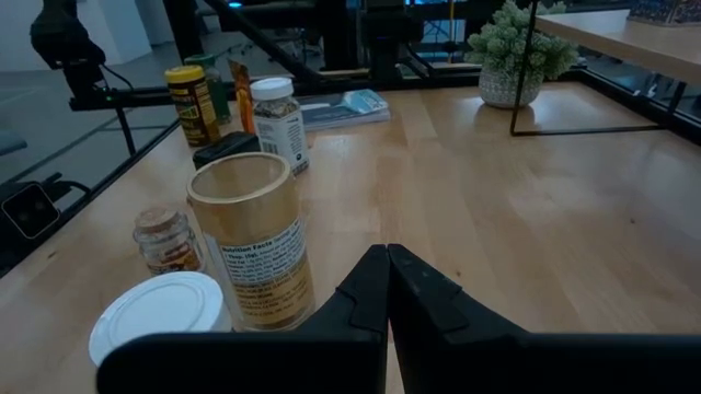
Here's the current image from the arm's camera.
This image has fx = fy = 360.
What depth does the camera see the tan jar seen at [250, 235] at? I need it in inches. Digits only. 7.5
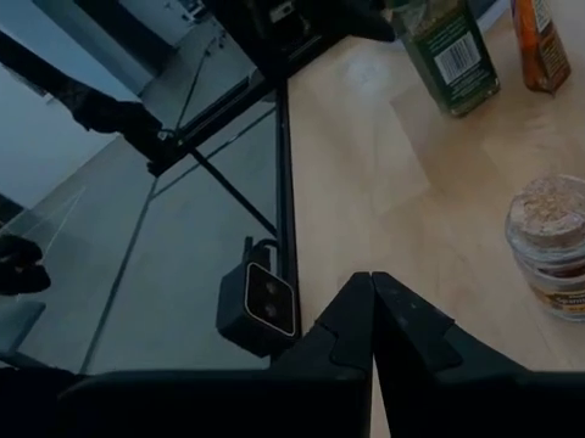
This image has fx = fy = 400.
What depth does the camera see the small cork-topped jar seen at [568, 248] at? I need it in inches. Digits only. 5.3
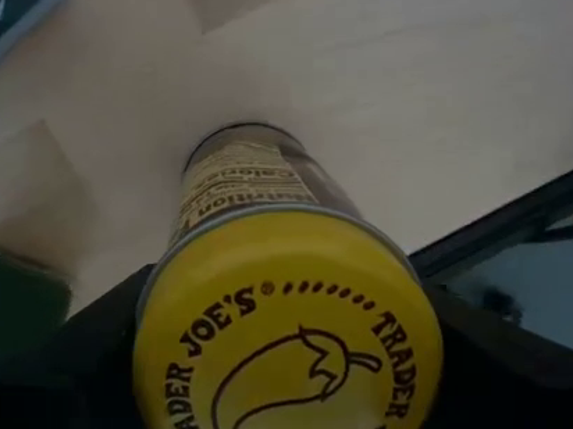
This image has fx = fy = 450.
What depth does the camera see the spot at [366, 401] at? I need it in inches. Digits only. 3.1
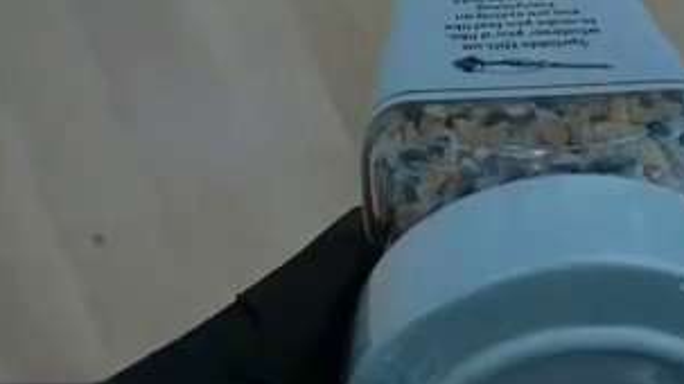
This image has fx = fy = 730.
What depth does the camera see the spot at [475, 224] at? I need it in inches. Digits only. 2.8
